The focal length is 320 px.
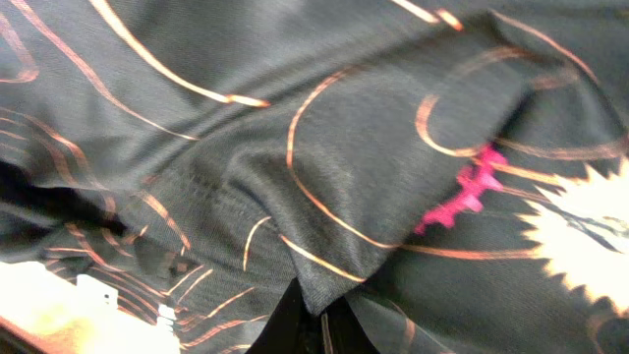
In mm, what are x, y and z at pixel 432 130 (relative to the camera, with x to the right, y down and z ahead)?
(30, -11, 78)

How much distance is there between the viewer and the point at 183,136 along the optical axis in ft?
0.349

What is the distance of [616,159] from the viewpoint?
2.70 inches

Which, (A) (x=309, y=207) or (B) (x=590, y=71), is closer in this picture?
(B) (x=590, y=71)

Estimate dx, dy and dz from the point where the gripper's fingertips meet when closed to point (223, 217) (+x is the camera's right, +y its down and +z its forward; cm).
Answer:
(-3.1, -2.0, 1.9)

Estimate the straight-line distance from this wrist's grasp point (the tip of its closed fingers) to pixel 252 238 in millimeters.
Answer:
30

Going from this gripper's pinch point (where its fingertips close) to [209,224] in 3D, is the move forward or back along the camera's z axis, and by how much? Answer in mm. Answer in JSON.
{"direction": "forward", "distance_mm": 22}

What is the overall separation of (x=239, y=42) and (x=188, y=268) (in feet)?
0.324

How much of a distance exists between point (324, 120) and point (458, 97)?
33 mm

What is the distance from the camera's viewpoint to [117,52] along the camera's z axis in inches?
3.82

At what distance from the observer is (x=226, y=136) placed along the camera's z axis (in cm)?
10.0

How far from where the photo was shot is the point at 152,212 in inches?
5.00

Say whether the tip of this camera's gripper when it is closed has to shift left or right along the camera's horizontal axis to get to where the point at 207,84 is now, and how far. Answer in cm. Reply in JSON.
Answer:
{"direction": "left", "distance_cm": 3.0}

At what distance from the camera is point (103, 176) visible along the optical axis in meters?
0.126

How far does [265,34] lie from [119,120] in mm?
64

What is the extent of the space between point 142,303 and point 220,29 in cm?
14.7

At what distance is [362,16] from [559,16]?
4.1 cm

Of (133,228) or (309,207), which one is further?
(133,228)

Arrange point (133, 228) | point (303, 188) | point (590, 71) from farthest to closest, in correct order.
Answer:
1. point (133, 228)
2. point (303, 188)
3. point (590, 71)

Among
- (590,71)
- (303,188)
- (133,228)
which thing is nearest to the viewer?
(590,71)

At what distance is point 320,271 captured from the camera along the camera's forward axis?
87 millimetres

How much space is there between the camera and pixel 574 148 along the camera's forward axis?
0.071 m

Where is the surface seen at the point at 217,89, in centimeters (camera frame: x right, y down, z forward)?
(-2.8, -2.5, 9.4)

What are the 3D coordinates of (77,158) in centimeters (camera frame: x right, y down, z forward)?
(-9.3, -0.7, 12.6)

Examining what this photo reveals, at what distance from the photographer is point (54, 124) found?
12.1cm

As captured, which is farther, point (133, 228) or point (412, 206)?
point (133, 228)
